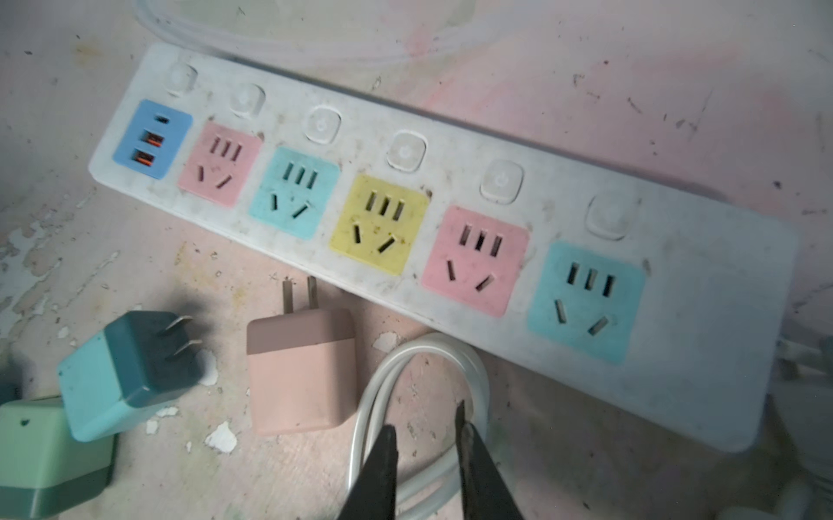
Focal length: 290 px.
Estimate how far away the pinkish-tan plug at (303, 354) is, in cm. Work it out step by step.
True span: about 4.8 cm
Edges: (247, 359), (354, 351)
Span in the image = sqrt((354 - 247)^2 + (359 - 351)^2) = 107 px
Distance = focal length * true span / span in the image = 290 * 4.8 / 107 = 13.0 cm
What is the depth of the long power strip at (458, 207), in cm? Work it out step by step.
True span: about 8.0 cm
Edges: (415, 318), (487, 135)
Span in the image = sqrt((487 - 415)^2 + (318 - 135)^2) = 197 px
Distance = focal length * true span / span in the image = 290 * 8.0 / 197 = 11.8 cm
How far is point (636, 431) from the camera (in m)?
0.126
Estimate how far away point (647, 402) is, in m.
0.104
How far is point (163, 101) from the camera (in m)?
0.156
